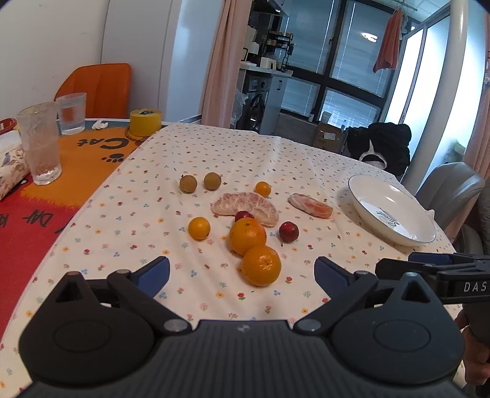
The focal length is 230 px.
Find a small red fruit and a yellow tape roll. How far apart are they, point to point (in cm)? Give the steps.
Small red fruit: at (288, 231), depth ≈ 27.1 cm
Yellow tape roll: at (145, 122), depth ≈ 46.0 cm
Gap in the image plane ≈ 35.2 cm
Depth gap = 46.0 − 27.1 = 18.9 cm
Total distance = √(gap in the image plane² + depth gap²) = √(35.2² + 18.9²) = 40.0 cm
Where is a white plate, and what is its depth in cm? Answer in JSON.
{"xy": [393, 214], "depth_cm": 38.9}
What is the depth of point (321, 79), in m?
2.389
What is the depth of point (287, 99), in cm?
271.1
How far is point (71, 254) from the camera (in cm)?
18.8
